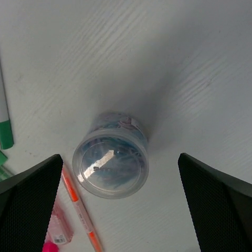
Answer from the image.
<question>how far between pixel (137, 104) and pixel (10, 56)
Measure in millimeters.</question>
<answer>approx 121 millimeters</answer>
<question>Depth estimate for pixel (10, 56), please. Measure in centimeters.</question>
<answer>I'd estimate 18.2 centimeters.</answer>
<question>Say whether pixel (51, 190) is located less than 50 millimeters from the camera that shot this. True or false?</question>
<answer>false</answer>
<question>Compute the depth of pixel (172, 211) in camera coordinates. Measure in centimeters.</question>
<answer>Roughly 23.3 centimeters.</answer>
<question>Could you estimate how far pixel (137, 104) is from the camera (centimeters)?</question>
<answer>Depth: 19.1 centimeters.</answer>
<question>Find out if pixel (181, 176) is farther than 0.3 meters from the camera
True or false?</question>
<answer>false</answer>
